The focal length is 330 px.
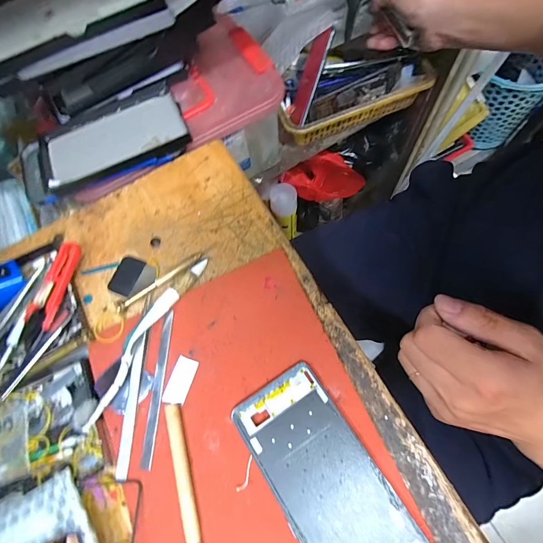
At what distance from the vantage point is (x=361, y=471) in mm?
242

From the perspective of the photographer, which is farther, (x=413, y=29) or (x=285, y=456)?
(x=413, y=29)

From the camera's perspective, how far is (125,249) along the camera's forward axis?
332mm

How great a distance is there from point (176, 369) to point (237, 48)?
43.2 centimetres

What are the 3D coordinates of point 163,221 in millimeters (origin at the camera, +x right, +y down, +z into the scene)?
(-112, -52, 341)

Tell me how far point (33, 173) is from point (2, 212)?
0.116 m

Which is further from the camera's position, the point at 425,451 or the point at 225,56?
the point at 225,56

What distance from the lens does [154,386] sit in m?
0.281

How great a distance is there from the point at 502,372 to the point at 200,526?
0.236 meters

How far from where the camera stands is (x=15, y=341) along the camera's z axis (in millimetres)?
290

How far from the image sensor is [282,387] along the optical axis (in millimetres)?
269

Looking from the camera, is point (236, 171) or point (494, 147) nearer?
point (236, 171)

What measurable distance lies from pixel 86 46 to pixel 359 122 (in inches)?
16.03

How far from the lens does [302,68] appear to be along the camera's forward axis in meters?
0.576

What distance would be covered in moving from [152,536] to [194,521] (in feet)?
0.114

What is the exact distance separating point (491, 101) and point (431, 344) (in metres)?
0.871

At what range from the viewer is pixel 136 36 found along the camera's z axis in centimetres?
35.3

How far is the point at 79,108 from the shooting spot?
0.396 metres

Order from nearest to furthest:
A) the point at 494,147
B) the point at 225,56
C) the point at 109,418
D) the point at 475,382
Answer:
the point at 475,382, the point at 109,418, the point at 225,56, the point at 494,147

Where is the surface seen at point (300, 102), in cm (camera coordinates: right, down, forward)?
(5.3, -30.8, 59.7)

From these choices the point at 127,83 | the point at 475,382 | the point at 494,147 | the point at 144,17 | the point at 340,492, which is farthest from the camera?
the point at 494,147

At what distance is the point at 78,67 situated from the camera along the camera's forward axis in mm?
358

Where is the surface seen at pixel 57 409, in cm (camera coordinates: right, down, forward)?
(-18.6, 12.0, 28.4)
